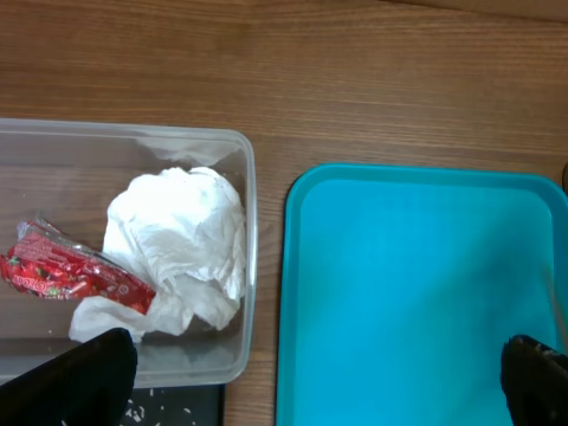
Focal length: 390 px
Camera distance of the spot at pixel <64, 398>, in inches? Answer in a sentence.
In this image, the depth of the spot at pixel <64, 398> is roughly 2.9 inches.
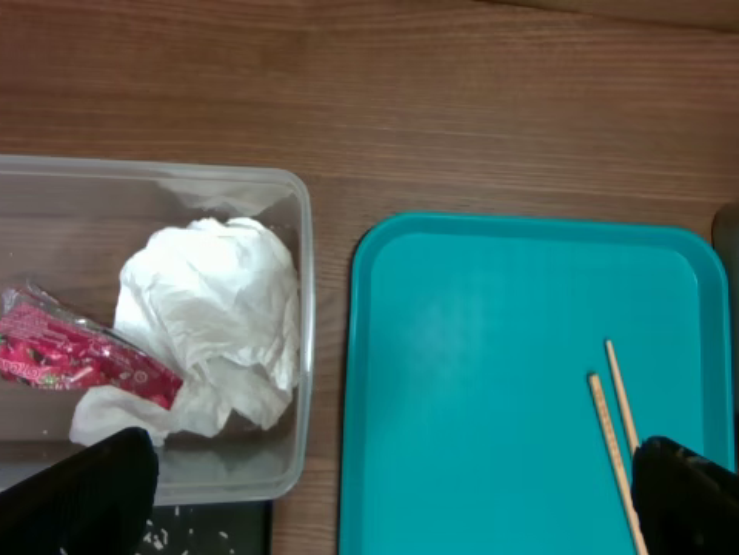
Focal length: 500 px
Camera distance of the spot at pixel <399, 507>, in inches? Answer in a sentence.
In this image, the depth of the spot at pixel <399, 507> is roughly 14.3 inches.
